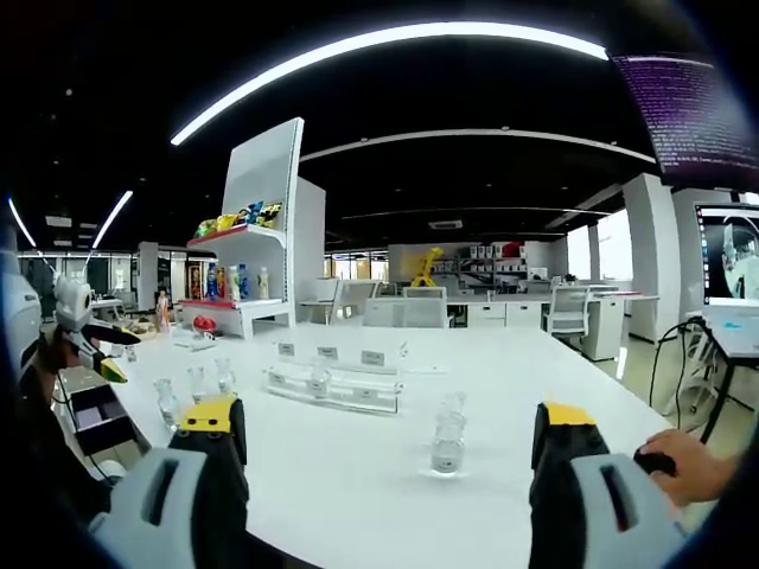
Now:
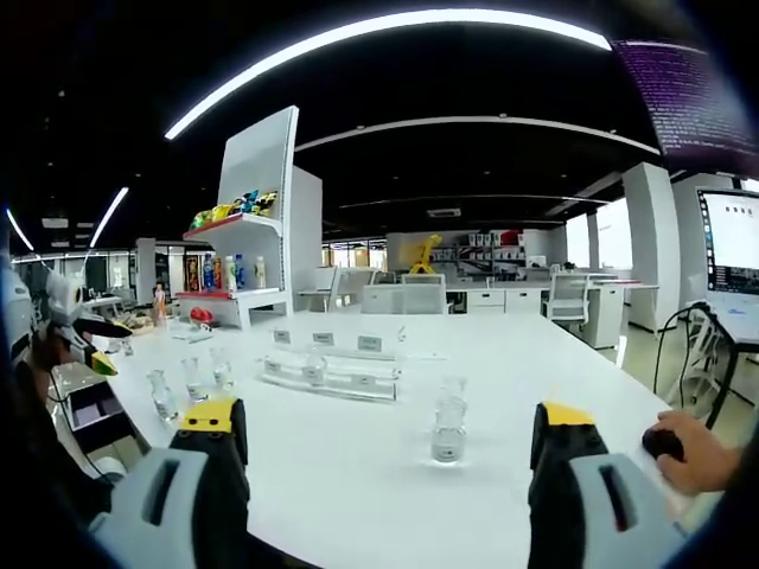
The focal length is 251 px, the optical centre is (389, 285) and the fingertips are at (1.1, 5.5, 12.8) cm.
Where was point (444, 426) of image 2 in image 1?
[443, 438]
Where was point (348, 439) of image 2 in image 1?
[350, 449]
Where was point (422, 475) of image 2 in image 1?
[422, 485]
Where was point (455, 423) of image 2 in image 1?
[455, 436]
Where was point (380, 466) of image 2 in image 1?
[381, 476]
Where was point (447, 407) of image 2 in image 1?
[446, 421]
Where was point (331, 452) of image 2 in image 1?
[334, 461]
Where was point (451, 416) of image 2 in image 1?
[450, 429]
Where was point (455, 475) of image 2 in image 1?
[454, 485]
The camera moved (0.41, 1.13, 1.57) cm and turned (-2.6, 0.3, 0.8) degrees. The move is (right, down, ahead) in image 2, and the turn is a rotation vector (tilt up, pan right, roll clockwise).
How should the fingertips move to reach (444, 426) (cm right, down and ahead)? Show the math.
Same point in image 1: (443, 438)
Lens distortion: too large to triangulate
Depth ≈ 25.3 cm
Right of the camera ≈ 6.3 cm
Down from the camera ≈ 16.3 cm
From the fingertips = (right, down, depth) - fingertips = (6.3, 16.3, 25.3) - (1.1, 5.5, 12.8) = (5.2, 10.8, 12.5) cm
Between the fingers? no
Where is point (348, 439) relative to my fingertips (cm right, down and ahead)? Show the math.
Same point in image 1: (350, 449)
Lens distortion: too large to triangulate
Depth ≈ 32.0 cm
Right of the camera ≈ -6.2 cm
Down from the camera ≈ 22.9 cm
From the fingertips = (right, down, depth) - fingertips = (-6.2, 22.9, 32.0) - (1.1, 5.5, 12.8) = (-7.3, 17.4, 19.2) cm
Between the fingers? no
